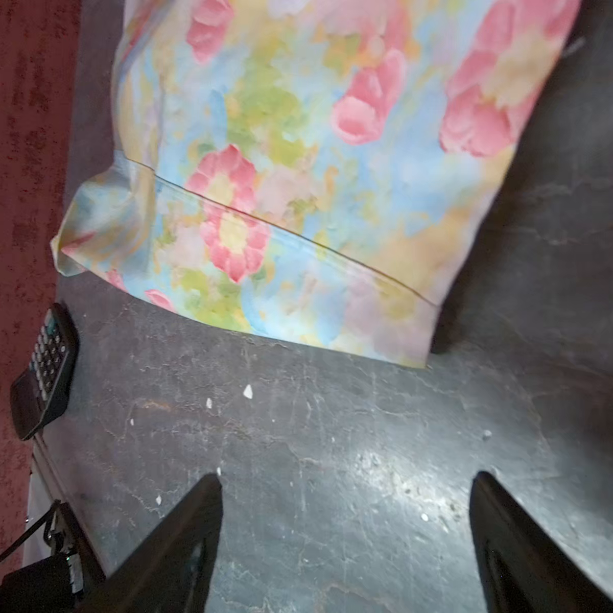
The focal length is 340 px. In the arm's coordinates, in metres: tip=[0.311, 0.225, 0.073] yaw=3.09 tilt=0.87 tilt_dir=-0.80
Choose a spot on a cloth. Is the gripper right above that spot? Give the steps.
Cloth: pixel (317, 126)
Spot straight below the gripper: (440, 444)
Offset right in the image ≈ -0.043 m
Offset up in the image ≈ 0.130 m
Image right, in the arm's axes = (cos(yaw), sin(yaw)) = (cos(3.09), sin(3.09)) = (-0.999, 0.052)
Image up, in the arm's axes = (-sin(yaw), cos(yaw)) = (-0.052, -0.999)
Move = offset right * image right + offset up * image up = -0.043 * (-0.999, 0.052) + 0.130 * (-0.052, -0.999) = (0.036, -0.132) m
Target = tip + move = (0.311, 0.225) + (0.036, -0.132) = (0.347, 0.093) m
Length of the move = sqrt(0.036^2 + (-0.132)^2) = 0.137 m
Lined up (within 0.02 m)? 0.137 >= 0.02, so no
